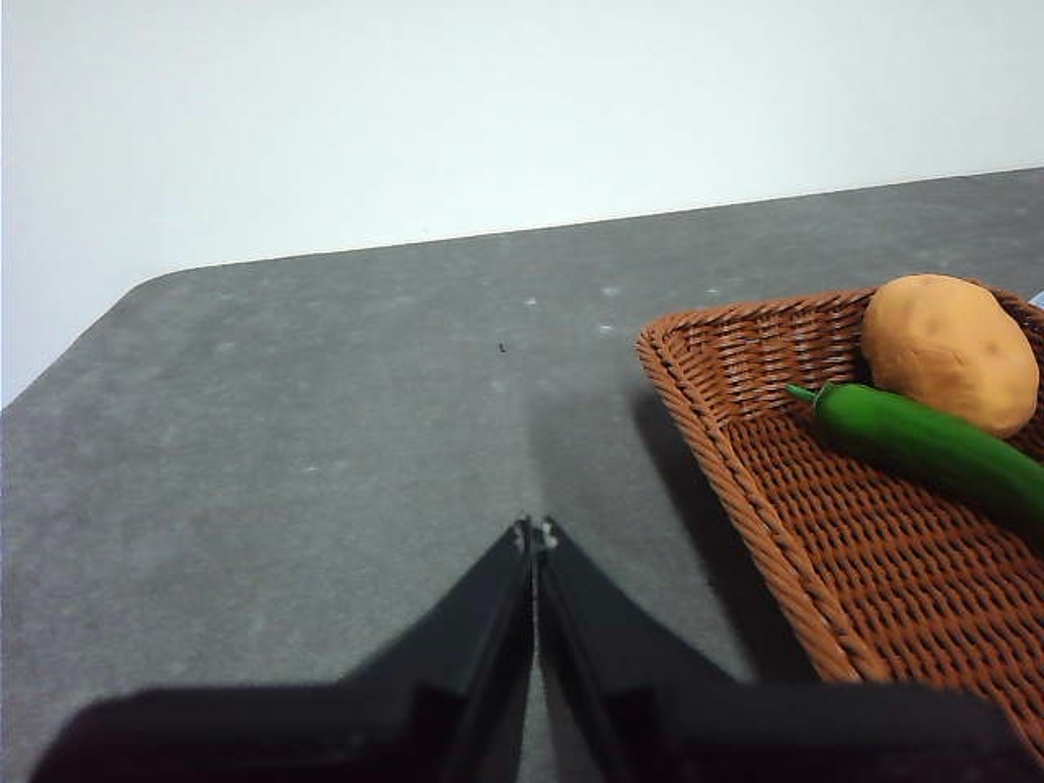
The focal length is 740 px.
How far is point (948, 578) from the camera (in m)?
0.282
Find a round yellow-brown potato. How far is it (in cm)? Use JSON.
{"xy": [943, 346], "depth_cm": 33.2}
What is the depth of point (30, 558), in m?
0.361
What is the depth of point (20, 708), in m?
0.281
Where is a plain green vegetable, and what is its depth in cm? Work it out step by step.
Location: (883, 428)
Opposite edges: (911, 477), (943, 413)
Size in pixels = sqrt((943 - 911)**2 + (477 - 413)**2) = 72 px
True size ~ 3.1 cm
Depth = focal length * true size / size in pixels = 740 * 3.1 / 72 = 31.9 cm
